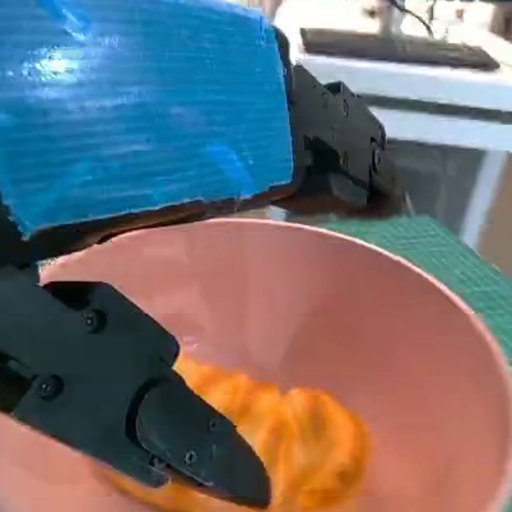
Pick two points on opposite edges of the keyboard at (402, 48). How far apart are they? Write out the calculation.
True size ≈ 39.8 cm
Edges: (302, 40), (490, 56)
Size in the image = √((490 − 302)² + (56 − 40)²) = 189 px
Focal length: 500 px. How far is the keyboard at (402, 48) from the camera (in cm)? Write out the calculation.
Distance = focal length × true size / size in the image = 500 × 39.8 / 189 = 105.3 cm
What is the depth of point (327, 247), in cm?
26.6
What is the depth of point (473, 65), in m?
1.00
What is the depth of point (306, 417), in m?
0.21
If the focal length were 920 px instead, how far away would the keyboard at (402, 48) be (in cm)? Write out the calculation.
Distance = focal length × true size / size in the image = 920 × 39.8 / 189 = 193.7 cm
